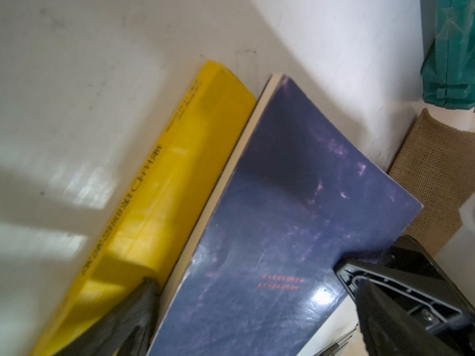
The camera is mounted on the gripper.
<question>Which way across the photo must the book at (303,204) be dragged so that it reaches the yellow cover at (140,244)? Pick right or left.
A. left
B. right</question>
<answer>A. left</answer>
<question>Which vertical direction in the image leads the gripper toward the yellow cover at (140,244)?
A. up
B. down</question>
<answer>A. up</answer>
